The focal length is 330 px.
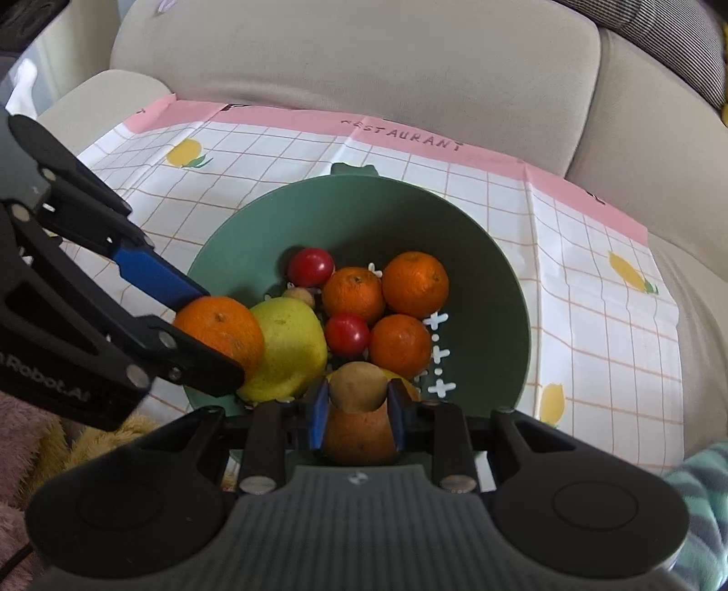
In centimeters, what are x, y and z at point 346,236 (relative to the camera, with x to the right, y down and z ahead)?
(-1.0, -5.3, 25.5)

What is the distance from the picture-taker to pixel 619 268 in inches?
12.45

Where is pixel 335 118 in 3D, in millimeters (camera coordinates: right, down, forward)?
(-33, -262, 426)

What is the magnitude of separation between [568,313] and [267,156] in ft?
1.197

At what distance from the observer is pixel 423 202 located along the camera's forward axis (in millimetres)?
218

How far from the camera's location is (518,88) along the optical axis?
1.256 ft

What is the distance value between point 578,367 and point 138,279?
1.048ft

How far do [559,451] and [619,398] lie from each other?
0.258 meters

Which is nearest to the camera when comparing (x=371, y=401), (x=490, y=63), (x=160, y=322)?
(x=160, y=322)

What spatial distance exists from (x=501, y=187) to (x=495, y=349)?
25.0 centimetres

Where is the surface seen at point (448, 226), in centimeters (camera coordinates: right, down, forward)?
(5.9, -5.3, 21.7)

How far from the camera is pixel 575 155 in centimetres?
41.9

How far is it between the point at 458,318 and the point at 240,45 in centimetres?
56.3

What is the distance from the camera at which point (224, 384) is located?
5.01 inches

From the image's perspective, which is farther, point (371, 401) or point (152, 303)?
point (152, 303)

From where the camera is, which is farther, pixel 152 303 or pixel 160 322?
pixel 152 303

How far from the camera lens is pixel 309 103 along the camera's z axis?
1.555ft

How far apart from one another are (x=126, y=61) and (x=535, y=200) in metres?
0.836

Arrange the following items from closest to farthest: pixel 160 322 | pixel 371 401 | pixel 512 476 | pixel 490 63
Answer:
1. pixel 512 476
2. pixel 160 322
3. pixel 371 401
4. pixel 490 63

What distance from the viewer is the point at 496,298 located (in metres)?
0.201

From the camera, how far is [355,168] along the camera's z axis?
22.1 cm

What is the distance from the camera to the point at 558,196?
377 millimetres

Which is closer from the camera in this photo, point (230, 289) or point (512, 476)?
point (512, 476)
